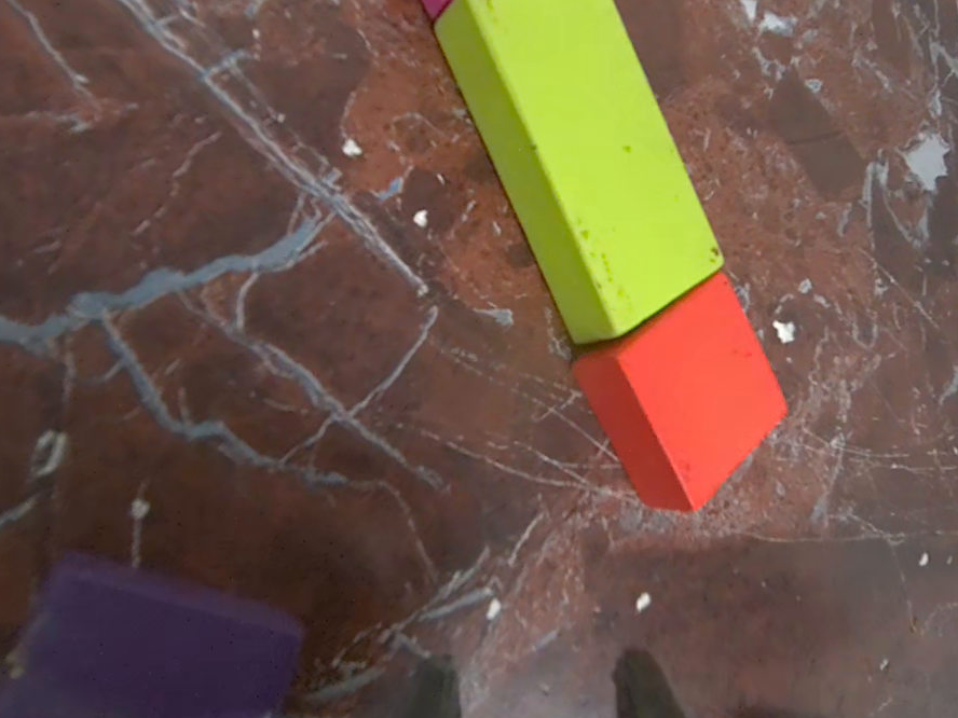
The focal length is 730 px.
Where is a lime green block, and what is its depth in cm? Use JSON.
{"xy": [534, 38], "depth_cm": 12.2}
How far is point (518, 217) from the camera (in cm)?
13.1
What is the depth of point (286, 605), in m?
0.10
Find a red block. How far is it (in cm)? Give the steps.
Pixel: (678, 384)
Edge pixels: (611, 442), (766, 361)
Span in pixels = √((766 − 611)² + (442 − 361)²) = 175 px
True span ≈ 3.3 cm
Distance from the camera = focal length × true span ÷ span in pixels = 730 × 3.3 ÷ 175 = 13.8 cm
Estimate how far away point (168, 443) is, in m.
0.10
